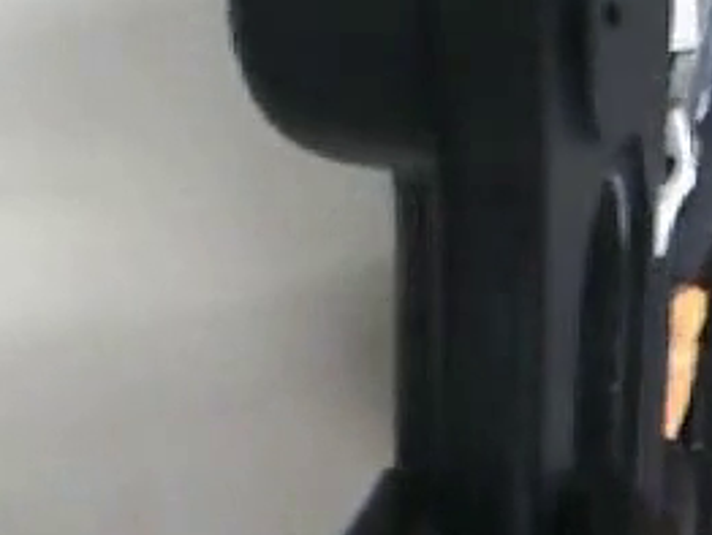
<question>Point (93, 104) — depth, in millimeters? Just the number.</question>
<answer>261</answer>
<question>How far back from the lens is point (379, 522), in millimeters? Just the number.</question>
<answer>105</answer>
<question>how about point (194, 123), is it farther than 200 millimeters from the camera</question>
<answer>yep</answer>
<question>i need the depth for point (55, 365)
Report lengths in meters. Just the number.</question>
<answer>0.27</answer>
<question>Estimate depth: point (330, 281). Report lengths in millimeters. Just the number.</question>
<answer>294</answer>
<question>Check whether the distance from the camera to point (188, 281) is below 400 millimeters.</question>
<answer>yep</answer>
